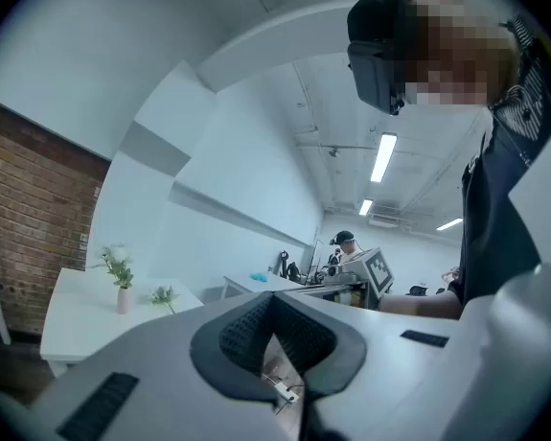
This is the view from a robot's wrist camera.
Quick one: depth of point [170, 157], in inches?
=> 27.9 in
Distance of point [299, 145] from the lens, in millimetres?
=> 2444 mm
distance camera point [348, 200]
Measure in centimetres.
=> 454.6 cm
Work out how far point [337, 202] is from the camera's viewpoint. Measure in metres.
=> 4.896 m
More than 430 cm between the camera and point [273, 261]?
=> no
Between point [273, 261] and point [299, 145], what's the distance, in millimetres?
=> 2232 mm
